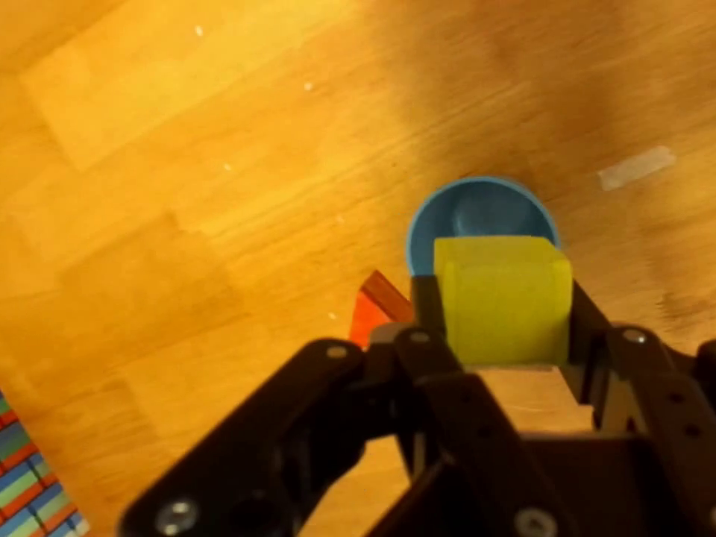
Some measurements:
1. Find the bright yellow block and give the pixel.
[505, 306]
